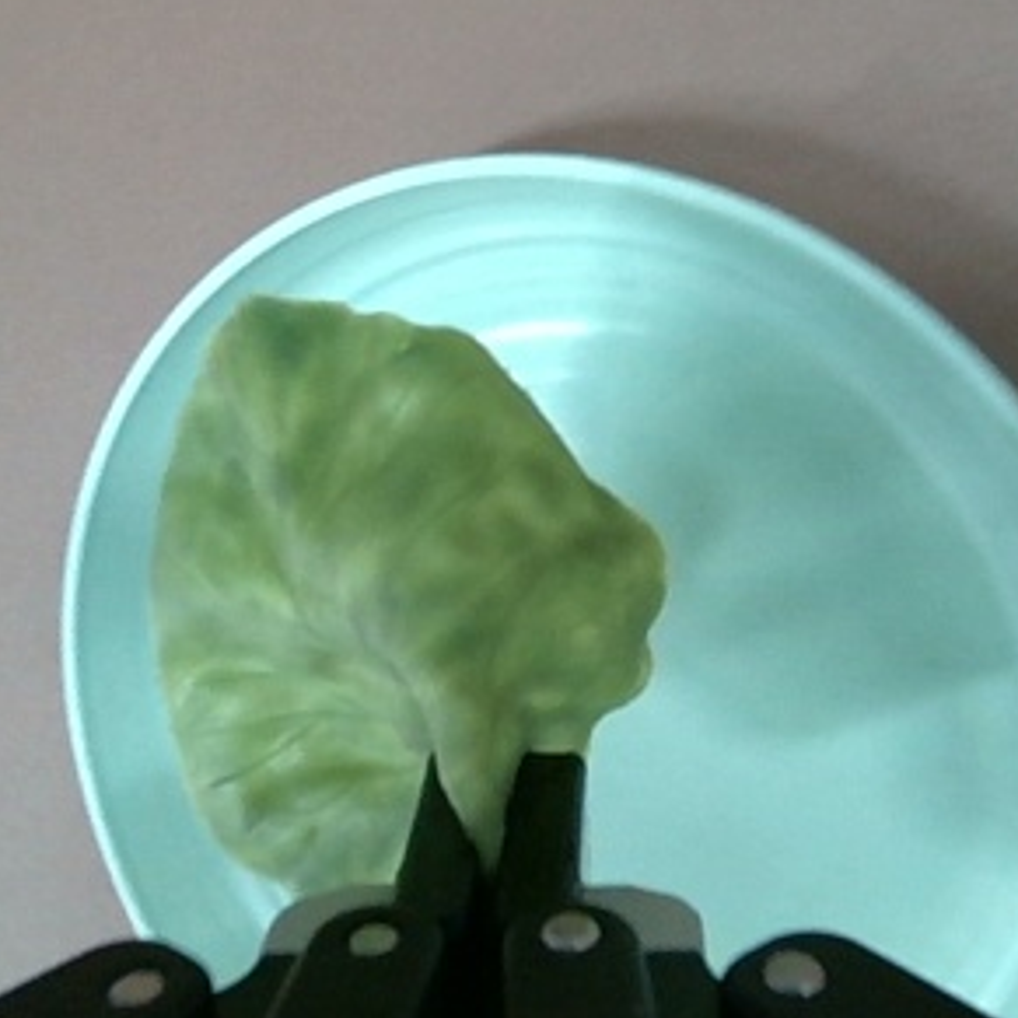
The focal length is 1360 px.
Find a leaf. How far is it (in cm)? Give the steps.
Location: (390, 603)
Edge pixels: (151, 560), (649, 674)
Size in the image = sqrt((649 - 151)^2 + (674 - 560)^2) = 511 px
Real size ≈ 5.9 cm
Depth = focal length * real size / size in the image = 1360 * 5.9 / 511 = 15.7 cm
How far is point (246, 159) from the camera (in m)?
0.261
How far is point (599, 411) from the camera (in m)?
0.228
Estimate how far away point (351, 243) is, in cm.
22.4
